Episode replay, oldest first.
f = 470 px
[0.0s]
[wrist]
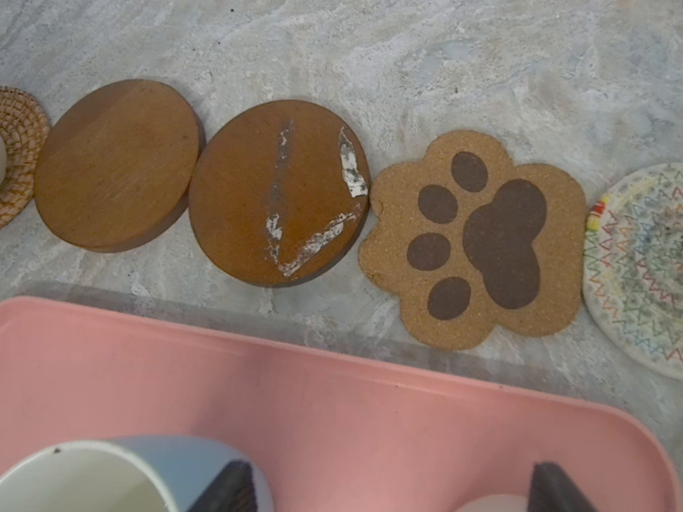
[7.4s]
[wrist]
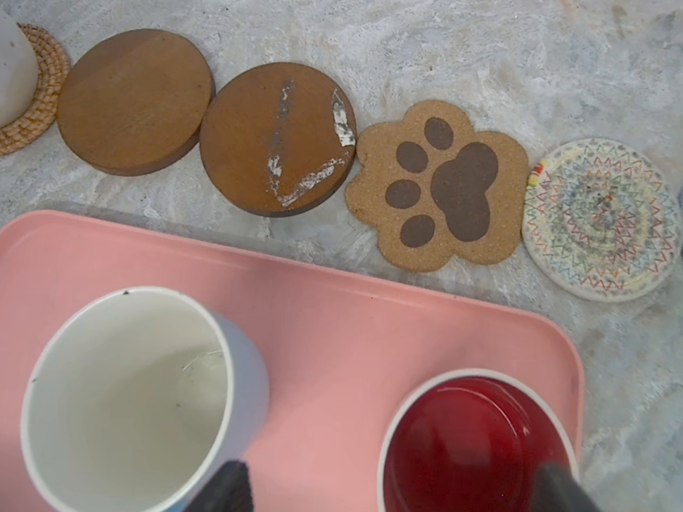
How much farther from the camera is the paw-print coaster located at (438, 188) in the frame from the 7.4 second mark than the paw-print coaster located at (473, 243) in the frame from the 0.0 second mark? 6.5 cm
